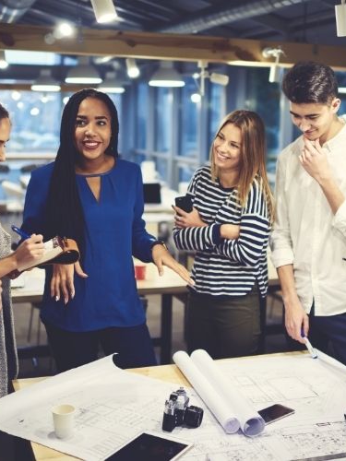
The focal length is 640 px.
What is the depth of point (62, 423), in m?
1.84
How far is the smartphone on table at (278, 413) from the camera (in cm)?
203.5
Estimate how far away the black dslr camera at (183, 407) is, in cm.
194.4
